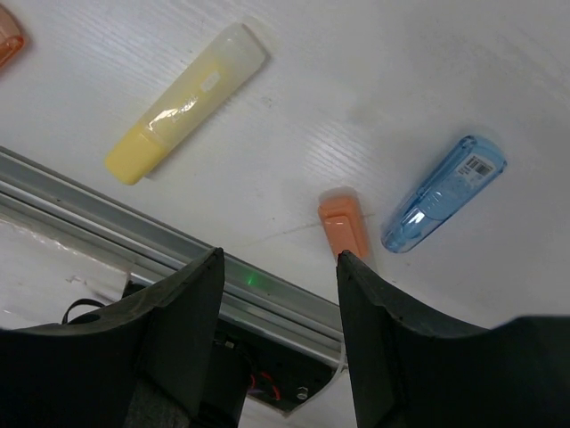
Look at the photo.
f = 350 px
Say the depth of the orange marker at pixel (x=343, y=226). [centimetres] Its depth is about 21 centimetres.
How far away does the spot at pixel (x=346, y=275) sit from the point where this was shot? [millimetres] 122 millimetres or so.
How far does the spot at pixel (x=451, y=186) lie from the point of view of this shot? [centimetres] The depth is 19 centimetres.
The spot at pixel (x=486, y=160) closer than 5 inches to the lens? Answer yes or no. No
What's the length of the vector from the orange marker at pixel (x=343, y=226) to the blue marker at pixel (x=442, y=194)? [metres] Around 0.06 metres, point to point.
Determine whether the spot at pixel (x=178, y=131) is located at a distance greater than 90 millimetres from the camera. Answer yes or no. Yes
